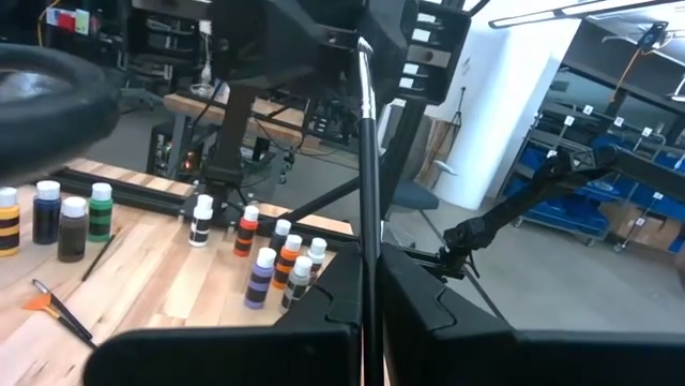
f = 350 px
<question>How far is the surface at [309, 163] to the thin dark brush at pixel [367, 161]?
1) 4.28 meters
2) 1.39 meters
3) 0.79 meters
4) 2.44 meters</question>
<answer>1) 4.28 meters</answer>
<question>How far apart are the surface at [653, 23] and the surface at [559, 62] in real space, point to point?
1) 1.34 meters
2) 2.86 meters
3) 0.62 meters</question>
<answer>1) 1.34 meters</answer>
<question>Depth-wise, which is further back, the surface at [336, 283] or the thin dark brush at pixel [367, 161]?
1) the thin dark brush at pixel [367, 161]
2) the surface at [336, 283]</question>
<answer>1) the thin dark brush at pixel [367, 161]</answer>
<question>How much further from the camera does the surface at [653, 23] appear to be than the surface at [94, 26]?
1) 0.48 meters
2) 0.75 meters</question>
<answer>2) 0.75 meters</answer>
